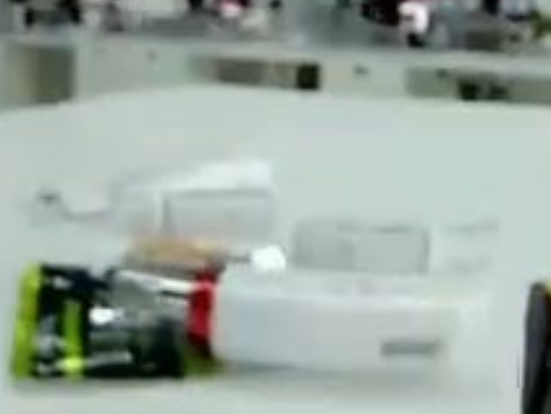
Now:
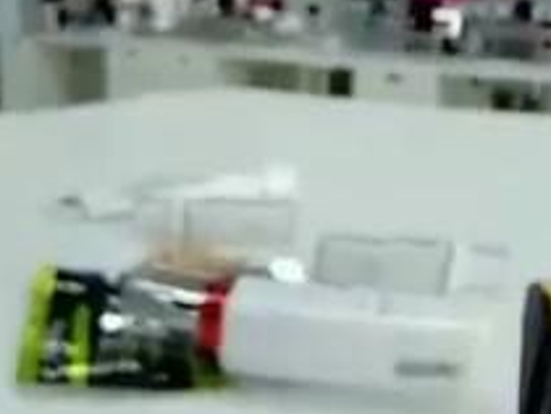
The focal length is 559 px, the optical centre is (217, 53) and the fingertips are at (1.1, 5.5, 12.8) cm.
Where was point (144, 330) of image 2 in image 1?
[134, 321]
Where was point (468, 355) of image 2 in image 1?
[451, 333]
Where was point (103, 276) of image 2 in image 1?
[89, 271]
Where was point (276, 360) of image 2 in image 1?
[266, 345]
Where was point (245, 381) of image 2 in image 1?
[236, 367]
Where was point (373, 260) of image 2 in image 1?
[351, 245]
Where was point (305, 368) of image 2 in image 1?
[295, 352]
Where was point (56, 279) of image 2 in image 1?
[42, 274]
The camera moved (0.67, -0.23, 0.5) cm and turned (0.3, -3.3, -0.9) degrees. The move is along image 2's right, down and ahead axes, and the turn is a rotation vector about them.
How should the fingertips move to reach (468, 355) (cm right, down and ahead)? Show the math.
In image 1: (451, 333)
Lens distortion: too large to triangulate
Estimated depth: about 19.8 cm
Right of the camera: about 10.8 cm
Down from the camera: about 13.1 cm
From the fingertips = (right, down, depth) - fingertips = (10.8, 13.1, 19.8) - (1.1, 5.5, 12.8) = (9.7, 7.6, 7.0) cm
Between the fingers? no
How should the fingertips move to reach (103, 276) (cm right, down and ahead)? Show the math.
In image 1: (89, 271)
Lens distortion: too large to triangulate
Estimated depth: about 31.4 cm
Right of the camera: about -6.9 cm
Down from the camera: about 13.5 cm
From the fingertips = (right, down, depth) - fingertips = (-6.9, 13.5, 31.4) - (1.1, 5.5, 12.8) = (-8.0, 8.0, 18.6) cm
Between the fingers? no
